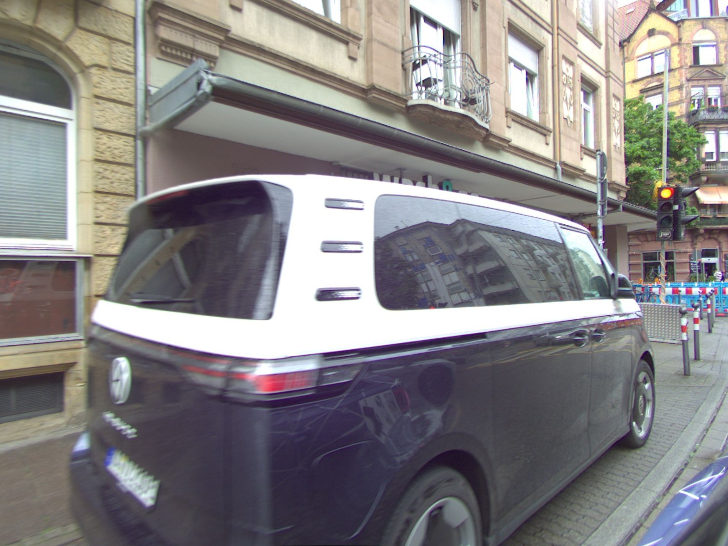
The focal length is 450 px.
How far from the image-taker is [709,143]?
105ft

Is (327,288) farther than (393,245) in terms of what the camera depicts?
Yes

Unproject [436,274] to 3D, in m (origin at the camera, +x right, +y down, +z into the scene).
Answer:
(0.37, 0.01, 2.34)

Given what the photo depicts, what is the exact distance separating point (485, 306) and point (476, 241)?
922mm

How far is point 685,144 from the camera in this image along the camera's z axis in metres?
28.7

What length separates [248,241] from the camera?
1.69m

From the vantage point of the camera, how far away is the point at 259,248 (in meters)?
1.72

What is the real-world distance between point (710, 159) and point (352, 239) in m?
38.8

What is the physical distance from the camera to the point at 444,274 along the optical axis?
2.19 metres

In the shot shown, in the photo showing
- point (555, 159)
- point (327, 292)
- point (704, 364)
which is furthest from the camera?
point (555, 159)

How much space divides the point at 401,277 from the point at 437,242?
9.1 inches

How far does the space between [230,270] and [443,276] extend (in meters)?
0.99

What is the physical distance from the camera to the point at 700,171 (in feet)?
105

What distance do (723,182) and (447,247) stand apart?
39.7 meters

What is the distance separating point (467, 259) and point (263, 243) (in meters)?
0.94

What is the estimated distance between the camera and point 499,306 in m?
3.17

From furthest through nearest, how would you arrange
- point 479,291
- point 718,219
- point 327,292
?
point 718,219 → point 327,292 → point 479,291

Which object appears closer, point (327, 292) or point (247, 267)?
point (247, 267)

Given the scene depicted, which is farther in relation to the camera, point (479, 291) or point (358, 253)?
point (479, 291)

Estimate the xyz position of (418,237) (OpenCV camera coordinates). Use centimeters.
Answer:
(23, -14, 193)

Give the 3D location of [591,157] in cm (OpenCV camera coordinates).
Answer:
(675, -333, 1400)

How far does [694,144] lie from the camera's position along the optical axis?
28852 millimetres

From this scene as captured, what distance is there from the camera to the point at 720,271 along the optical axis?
1268 inches
